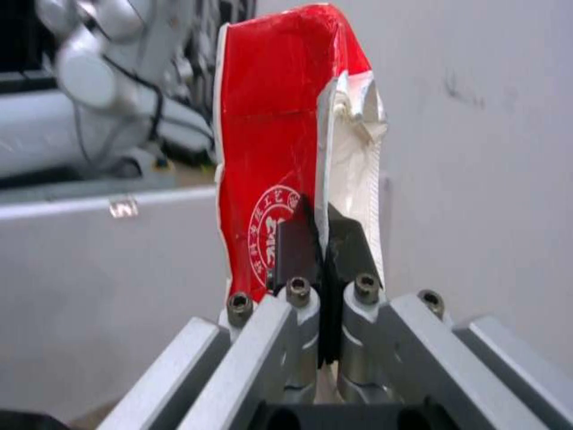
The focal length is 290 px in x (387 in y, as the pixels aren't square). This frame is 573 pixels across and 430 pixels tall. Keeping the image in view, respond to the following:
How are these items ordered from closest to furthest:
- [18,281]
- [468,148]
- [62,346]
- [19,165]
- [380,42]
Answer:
1. [18,281]
2. [62,346]
3. [19,165]
4. [468,148]
5. [380,42]

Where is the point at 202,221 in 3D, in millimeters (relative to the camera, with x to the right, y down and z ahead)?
(-185, 10, 635)

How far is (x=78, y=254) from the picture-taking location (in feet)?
1.70

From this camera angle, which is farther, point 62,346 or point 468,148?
point 468,148

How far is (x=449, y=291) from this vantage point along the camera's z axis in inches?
36.09

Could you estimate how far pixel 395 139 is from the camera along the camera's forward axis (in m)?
1.05

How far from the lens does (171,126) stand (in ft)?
2.50

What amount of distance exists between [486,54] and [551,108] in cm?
19.8

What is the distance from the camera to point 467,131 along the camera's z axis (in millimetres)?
857

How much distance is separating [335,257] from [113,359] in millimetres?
687

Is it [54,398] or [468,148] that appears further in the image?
[468,148]

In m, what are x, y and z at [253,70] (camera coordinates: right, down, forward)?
(-0.015, -0.050, 0.134)

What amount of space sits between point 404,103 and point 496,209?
15.43 inches

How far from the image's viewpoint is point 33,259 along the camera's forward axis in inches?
18.97

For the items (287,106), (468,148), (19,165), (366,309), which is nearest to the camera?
(366,309)

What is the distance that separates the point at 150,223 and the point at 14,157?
16.03 inches

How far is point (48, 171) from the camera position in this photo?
28.68 inches

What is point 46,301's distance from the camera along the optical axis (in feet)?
1.69

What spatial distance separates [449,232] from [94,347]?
0.97m

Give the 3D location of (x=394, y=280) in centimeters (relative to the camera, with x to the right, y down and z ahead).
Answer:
(40.0, 18.0, 107.7)

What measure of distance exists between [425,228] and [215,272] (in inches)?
27.48

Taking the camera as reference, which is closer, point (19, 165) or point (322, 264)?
point (322, 264)

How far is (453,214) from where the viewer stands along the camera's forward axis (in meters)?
0.90
